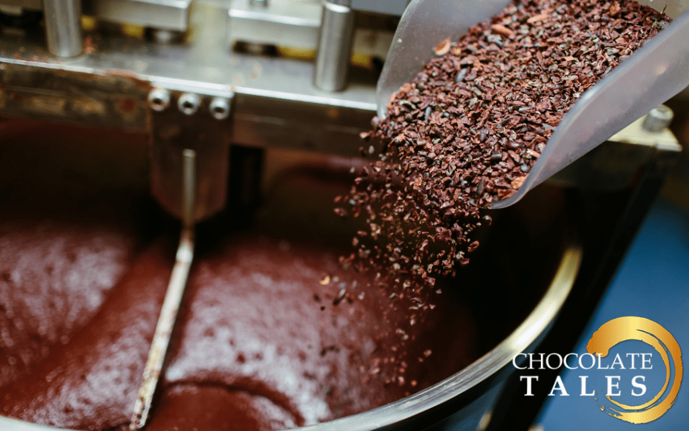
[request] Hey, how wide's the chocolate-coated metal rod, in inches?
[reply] 0.4 inches
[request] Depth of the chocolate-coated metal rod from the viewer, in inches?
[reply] 16.6 inches
